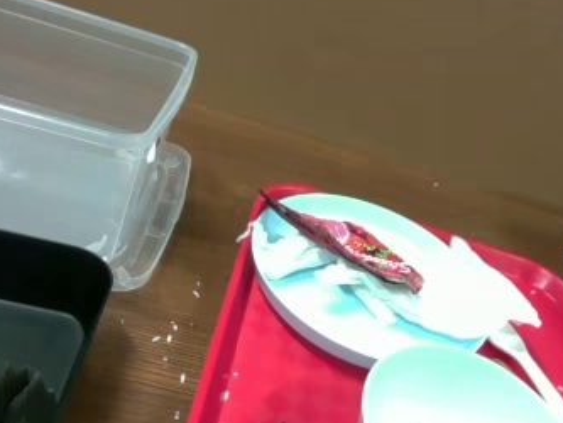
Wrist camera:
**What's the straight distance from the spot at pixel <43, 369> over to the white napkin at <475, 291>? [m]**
0.293 meters

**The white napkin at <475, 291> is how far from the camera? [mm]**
406 millimeters

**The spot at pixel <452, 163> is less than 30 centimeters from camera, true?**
no

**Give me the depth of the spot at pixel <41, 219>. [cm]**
33.9 centimeters

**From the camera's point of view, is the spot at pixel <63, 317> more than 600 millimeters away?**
no

